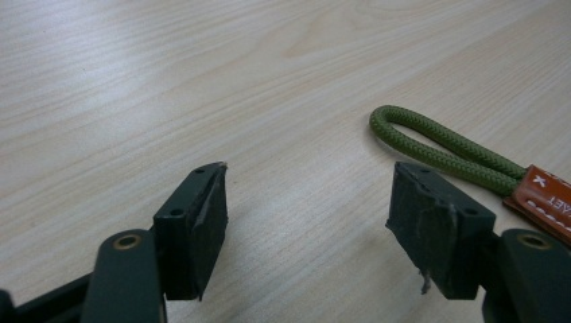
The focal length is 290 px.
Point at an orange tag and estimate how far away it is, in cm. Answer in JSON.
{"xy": [540, 198], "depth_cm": 11.7}
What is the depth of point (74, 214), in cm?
11.0
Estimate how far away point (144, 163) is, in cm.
12.5
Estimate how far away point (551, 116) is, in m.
0.161
